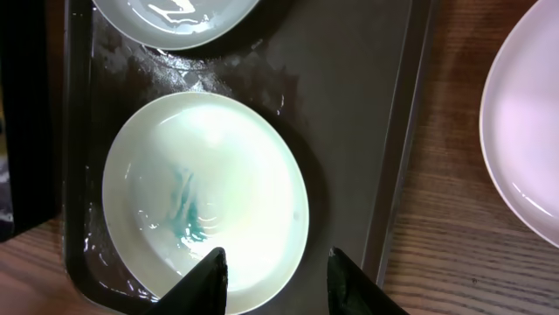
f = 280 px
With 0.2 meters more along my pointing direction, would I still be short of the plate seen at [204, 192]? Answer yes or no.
no
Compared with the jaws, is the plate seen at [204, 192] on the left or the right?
left
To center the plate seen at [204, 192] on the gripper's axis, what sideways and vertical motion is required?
left by 0.064 meters, down by 0.060 meters
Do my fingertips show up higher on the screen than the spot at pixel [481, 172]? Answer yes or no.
no
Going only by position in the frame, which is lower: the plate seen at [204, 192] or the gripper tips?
the gripper tips
